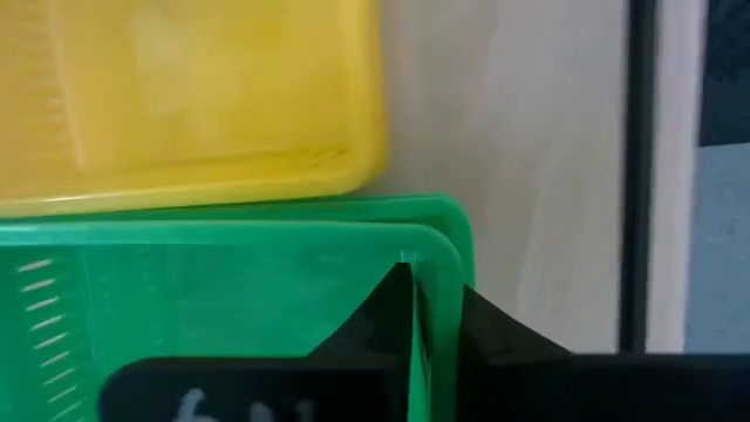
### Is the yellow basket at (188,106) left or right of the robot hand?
left

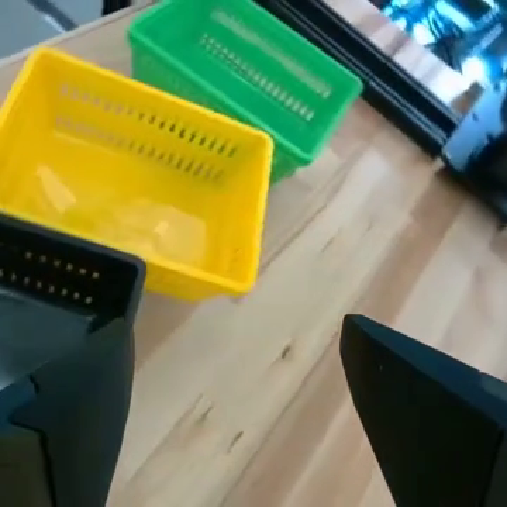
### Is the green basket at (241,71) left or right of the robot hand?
right

